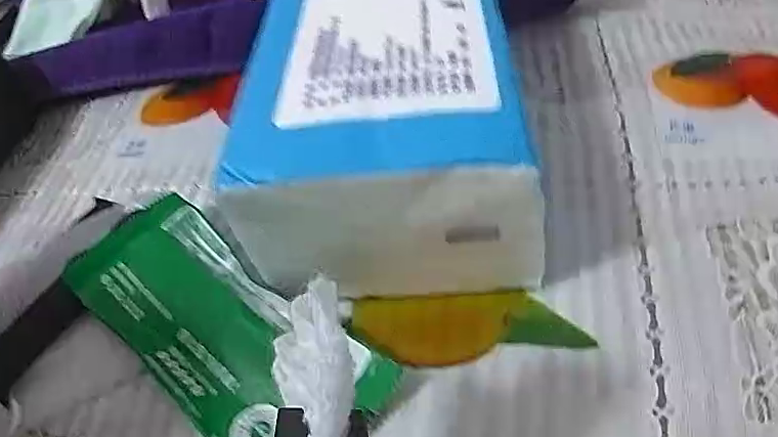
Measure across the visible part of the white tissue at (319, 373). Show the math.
True size ≈ 1.7 cm
Opposite edges: (274, 380), (353, 368)
Apparent size = sqrt((353 - 274)^2 + (380 - 368)^2) = 80 px
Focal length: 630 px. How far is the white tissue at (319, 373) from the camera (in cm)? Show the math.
Depth = focal length * true size / apparent size = 630 * 1.7 / 80 = 13.4 cm
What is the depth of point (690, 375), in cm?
15.4
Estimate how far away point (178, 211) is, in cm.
23.1
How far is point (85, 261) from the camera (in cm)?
22.7
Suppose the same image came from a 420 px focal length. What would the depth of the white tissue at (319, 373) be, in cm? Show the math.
Depth = focal length * true size / apparent size = 420 * 1.7 / 80 = 8.9 cm
